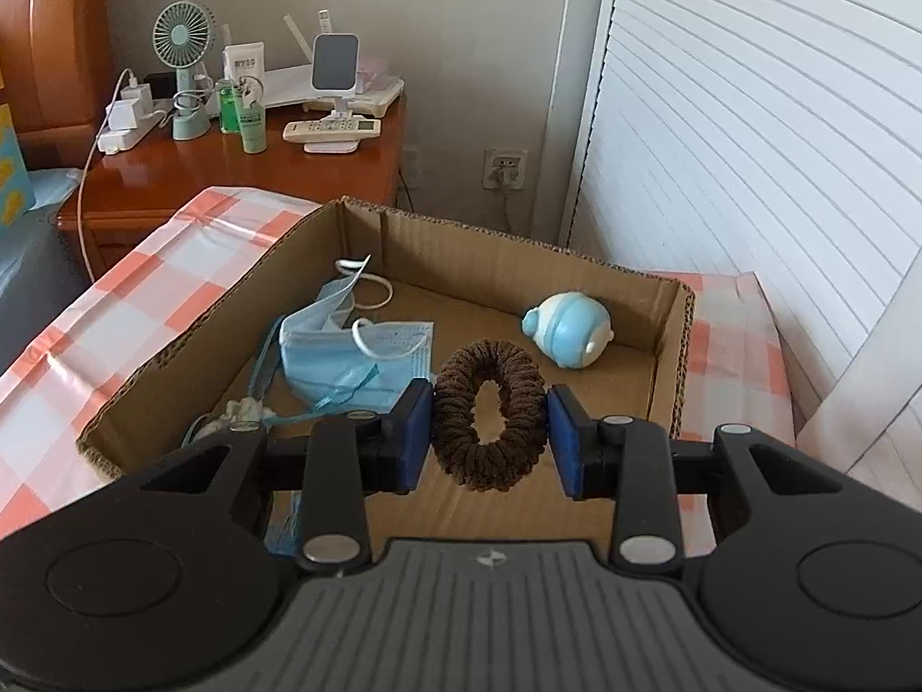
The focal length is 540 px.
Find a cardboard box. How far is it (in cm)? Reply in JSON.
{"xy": [675, 353], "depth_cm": 29.1}
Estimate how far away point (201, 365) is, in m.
0.270
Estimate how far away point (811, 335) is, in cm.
37.2
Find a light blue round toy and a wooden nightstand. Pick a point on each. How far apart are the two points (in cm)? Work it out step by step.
Light blue round toy: at (569, 329), depth ~ 31.8 cm
Wooden nightstand: at (237, 169), depth ~ 65.2 cm
Offset across the image ~ 42.3 cm
Depth offset = 65.2 - 31.8 = 33.4 cm
Total distance = sqrt(offset across the image**2 + depth offset**2) = sqrt(42.3**2 + 33.4**2) = 53.9 cm
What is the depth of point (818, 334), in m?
0.363
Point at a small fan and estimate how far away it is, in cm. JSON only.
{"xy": [183, 40], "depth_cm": 64.7}
